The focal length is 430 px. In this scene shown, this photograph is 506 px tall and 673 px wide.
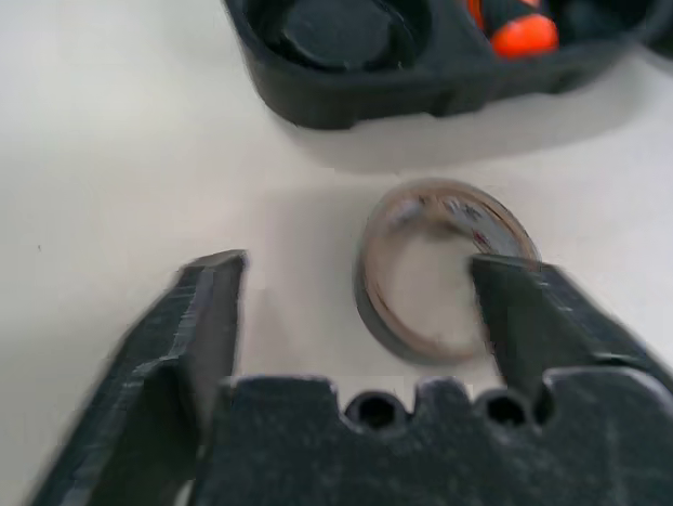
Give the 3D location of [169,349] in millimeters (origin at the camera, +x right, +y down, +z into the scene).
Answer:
(-25, 14, 62)

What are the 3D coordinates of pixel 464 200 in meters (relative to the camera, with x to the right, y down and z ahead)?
(0.037, -0.015, 0.124)

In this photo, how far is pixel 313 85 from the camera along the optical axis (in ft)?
0.377

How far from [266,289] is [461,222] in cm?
6.0

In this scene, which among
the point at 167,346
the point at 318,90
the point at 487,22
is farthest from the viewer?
the point at 487,22

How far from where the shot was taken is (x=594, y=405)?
0.186ft

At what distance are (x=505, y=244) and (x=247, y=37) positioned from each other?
3.65 inches

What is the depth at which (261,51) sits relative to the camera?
0.382ft

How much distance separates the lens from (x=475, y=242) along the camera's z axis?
0.128 metres

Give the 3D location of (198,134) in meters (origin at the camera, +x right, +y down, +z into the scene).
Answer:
(-0.044, -0.037, 0.134)

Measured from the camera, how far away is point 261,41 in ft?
0.389

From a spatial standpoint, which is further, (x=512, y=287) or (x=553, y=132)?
(x=553, y=132)

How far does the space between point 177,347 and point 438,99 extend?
4.09 inches

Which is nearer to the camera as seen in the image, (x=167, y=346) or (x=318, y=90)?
(x=167, y=346)

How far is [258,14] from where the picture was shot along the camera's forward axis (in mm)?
126

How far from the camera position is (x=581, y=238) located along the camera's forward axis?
0.135 meters

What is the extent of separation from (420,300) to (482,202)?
34 mm

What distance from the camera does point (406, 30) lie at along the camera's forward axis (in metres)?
0.133

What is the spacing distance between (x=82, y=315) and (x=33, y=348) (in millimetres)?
14

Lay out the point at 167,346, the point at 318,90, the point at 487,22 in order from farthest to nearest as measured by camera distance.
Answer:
the point at 487,22
the point at 318,90
the point at 167,346

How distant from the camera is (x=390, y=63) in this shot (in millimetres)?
130

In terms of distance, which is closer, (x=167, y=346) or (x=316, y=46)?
(x=167, y=346)

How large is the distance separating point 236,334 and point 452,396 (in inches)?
2.15
